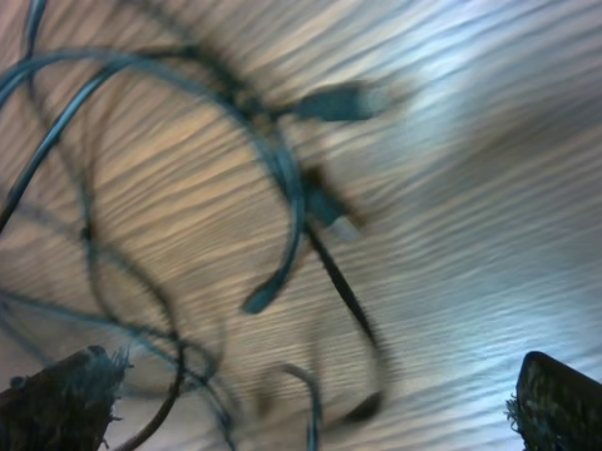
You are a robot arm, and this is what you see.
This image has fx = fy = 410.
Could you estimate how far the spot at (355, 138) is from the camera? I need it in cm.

16.9 cm.

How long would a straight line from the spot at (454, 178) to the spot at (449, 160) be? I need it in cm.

0.7 cm.

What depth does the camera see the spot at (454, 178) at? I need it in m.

0.157 m.

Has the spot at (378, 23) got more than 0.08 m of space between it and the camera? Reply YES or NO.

YES.

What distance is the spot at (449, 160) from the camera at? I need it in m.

0.156 m.

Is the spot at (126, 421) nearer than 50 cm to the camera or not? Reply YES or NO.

YES.

